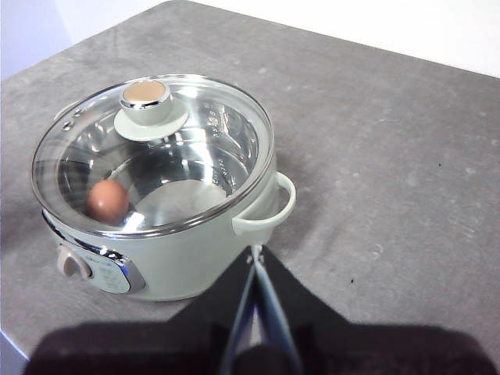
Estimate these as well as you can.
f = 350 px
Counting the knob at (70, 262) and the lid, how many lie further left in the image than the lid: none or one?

one

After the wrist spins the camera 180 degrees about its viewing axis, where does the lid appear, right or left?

right

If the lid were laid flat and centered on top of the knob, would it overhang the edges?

yes

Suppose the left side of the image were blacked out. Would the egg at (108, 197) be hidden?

yes

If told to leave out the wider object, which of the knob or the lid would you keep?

the knob

